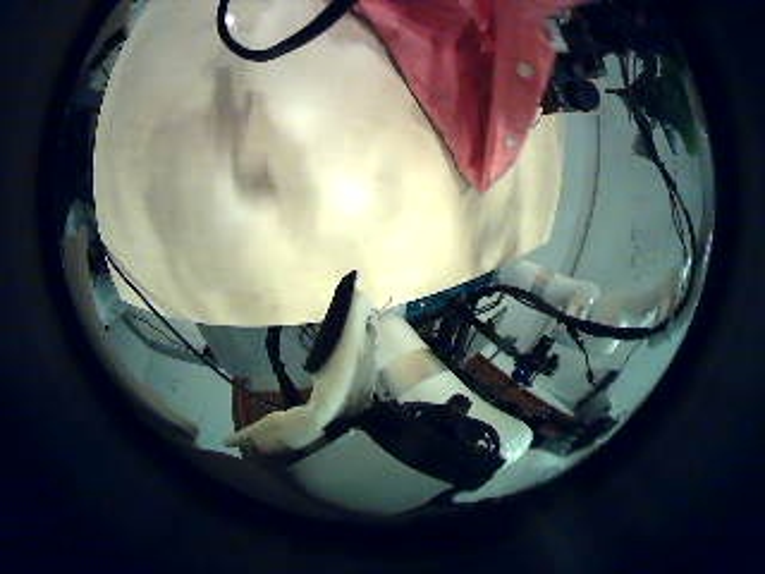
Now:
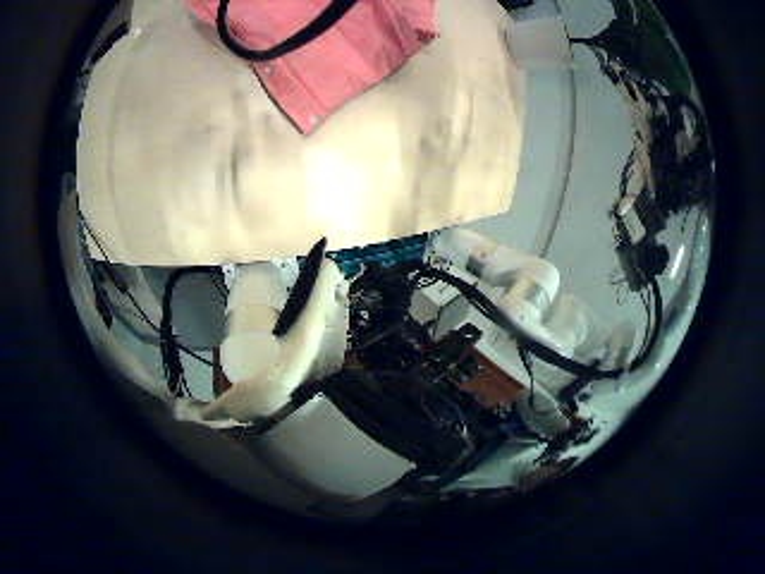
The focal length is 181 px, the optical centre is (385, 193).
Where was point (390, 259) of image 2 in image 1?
[469, 290]
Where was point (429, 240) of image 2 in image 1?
[496, 271]
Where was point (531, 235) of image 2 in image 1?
[560, 261]
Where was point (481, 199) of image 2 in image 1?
[535, 233]
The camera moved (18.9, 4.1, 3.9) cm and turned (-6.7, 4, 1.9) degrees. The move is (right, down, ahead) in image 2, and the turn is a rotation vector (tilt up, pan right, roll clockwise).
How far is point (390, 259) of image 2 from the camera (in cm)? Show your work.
In image 1: (469, 290)
Lens distortion: too large to triangulate
Estimated depth ≈ 42.8 cm
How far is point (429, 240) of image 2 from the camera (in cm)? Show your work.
In image 1: (496, 271)
Lens distortion: too large to triangulate
Estimated depth ≈ 47.3 cm
